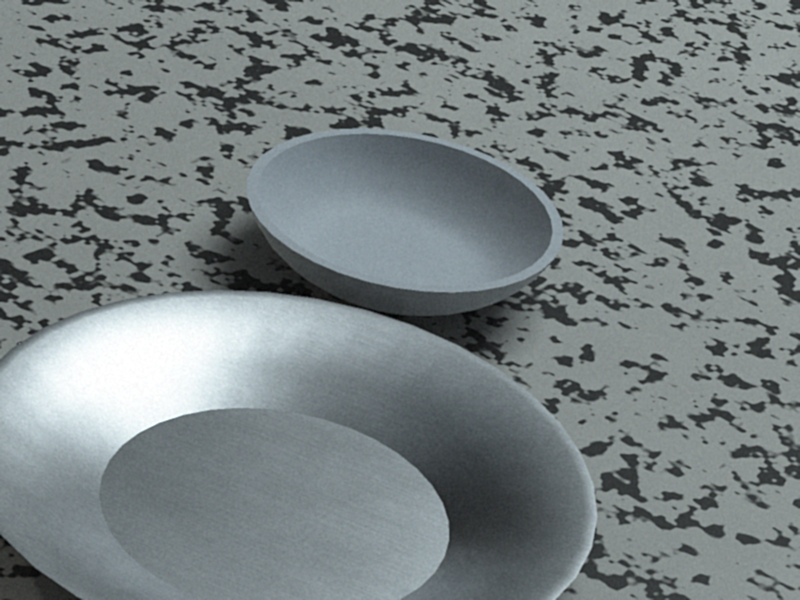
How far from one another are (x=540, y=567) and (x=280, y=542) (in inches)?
2.36

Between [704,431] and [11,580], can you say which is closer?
[11,580]

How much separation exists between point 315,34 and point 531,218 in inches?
5.59

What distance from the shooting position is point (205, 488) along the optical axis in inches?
25.53

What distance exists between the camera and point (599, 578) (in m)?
0.65

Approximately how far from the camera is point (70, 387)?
2.166 ft

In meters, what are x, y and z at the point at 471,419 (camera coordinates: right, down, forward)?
(0.017, 0.029, 0.676)

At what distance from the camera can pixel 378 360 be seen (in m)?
0.69

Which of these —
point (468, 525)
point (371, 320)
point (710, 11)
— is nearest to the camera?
point (468, 525)

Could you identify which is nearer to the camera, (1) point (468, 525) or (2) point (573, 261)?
(1) point (468, 525)

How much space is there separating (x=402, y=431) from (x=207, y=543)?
0.07 metres

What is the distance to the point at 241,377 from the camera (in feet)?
2.24

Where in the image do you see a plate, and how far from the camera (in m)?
(281,458), 0.664 m

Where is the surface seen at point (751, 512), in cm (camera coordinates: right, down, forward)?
(8.6, 5.2, 68.4)

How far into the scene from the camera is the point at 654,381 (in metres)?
0.73

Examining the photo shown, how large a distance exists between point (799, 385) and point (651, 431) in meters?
0.05

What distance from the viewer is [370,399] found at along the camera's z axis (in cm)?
68.4

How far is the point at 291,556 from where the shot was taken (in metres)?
0.63
